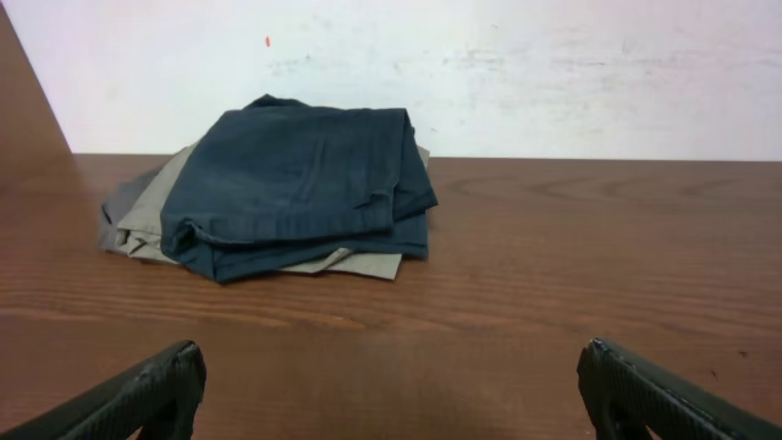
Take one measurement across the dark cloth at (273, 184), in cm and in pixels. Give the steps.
True size ≈ 25.7 cm
Edge pixels: (167, 198), (423, 166)
Apparent size = √((423 - 167)² + (198 - 166)²) = 258 px
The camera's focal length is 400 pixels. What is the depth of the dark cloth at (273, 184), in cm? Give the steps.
Depth = focal length × true size / apparent size = 400 × 25.7 / 258 = 39.8 cm
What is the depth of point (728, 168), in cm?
57.9
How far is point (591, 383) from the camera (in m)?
0.09
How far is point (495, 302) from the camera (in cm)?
34.9
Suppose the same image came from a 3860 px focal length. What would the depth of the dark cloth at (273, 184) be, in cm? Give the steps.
Depth = focal length × true size / apparent size = 3860 × 25.7 / 258 = 384.5 cm
